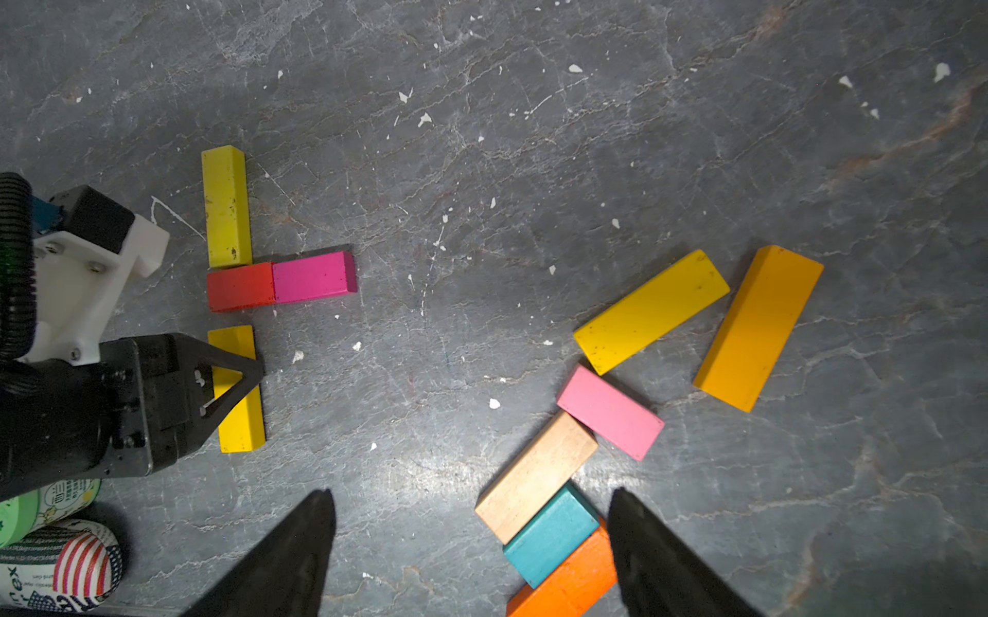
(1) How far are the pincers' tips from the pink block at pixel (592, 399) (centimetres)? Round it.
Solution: ~15 cm
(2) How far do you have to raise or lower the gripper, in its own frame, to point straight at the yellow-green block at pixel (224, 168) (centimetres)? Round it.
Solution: 6 cm up
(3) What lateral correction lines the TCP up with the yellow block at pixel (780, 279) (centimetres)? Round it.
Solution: 18 cm to the right
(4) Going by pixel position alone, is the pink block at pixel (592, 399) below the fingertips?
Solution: no
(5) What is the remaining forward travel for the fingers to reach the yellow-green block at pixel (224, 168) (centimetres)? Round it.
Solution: ~23 cm
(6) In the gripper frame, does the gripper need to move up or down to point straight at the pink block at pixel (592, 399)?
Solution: down
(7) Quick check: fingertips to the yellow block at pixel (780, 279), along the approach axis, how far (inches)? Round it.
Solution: ~5 in
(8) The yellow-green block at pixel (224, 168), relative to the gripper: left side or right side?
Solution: left
